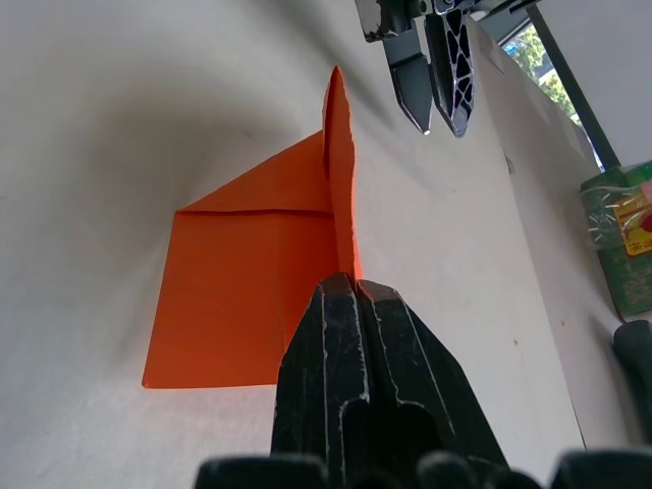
quick check: point (127, 167) or point (20, 159) closer to cam? Tell me briefly.
Point (20, 159), it seems.
I want to know how far point (170, 133) is from the camera. Tell me briefly.
Somewhere near 15.7 cm.
How far away does point (161, 402) sit from the point where this was shot? Tell me briefly.
Estimated at 12.1 cm.
What distance separates point (127, 167) from point (132, 466)? Tell me briefly.
Around 9.5 cm, point to point.
Find the real distance, not the image one, between point (20, 159) and point (136, 344). Tell me briefly.
The distance is about 6.5 cm.
Using depth, how far is point (170, 133) from point (161, 402)? Tell me briefly.
Straight line: 10.0 cm.
